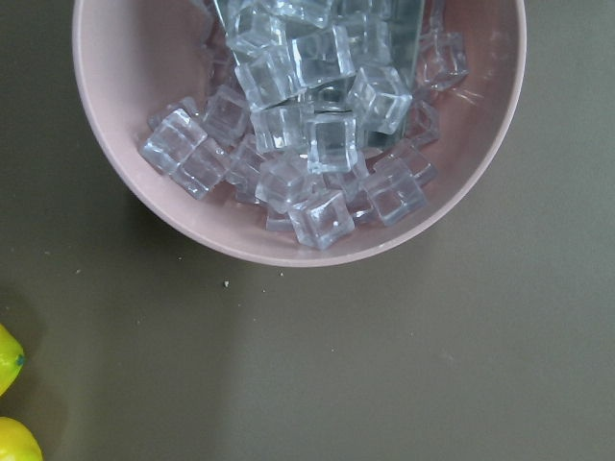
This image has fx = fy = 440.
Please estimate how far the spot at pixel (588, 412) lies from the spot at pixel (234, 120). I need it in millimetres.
309mm.

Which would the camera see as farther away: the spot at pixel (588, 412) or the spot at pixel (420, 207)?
The spot at pixel (588, 412).

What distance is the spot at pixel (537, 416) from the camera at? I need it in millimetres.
309mm.

